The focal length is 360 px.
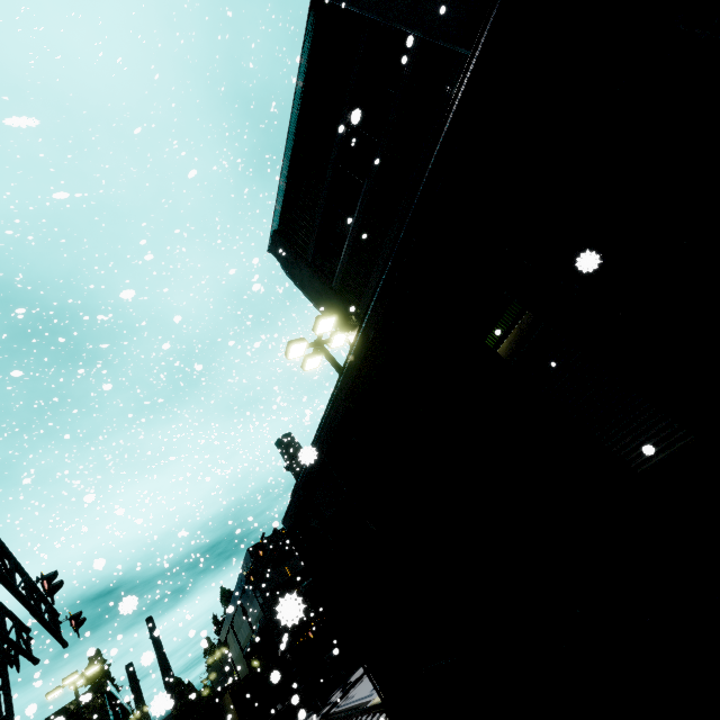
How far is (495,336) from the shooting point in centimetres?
858

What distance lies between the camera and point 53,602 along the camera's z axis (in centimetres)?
1025

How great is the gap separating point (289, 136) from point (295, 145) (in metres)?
0.31

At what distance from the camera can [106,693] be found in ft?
91.7

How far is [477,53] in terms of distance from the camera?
8.07ft

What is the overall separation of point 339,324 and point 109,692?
36.8 m

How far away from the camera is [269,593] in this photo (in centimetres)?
2478

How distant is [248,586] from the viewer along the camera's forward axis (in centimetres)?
3141

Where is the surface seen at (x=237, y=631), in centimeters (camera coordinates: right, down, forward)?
(-1318, 2934, 3888)

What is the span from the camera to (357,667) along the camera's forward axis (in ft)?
82.2

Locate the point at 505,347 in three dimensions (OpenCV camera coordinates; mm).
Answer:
(3418, -304, 8445)

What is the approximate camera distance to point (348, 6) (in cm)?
930

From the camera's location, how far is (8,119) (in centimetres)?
155

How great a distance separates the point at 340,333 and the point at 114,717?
1779 inches

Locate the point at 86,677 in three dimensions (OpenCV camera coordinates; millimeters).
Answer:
(-33434, 38789, 43938)

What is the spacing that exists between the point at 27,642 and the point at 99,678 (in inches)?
1943
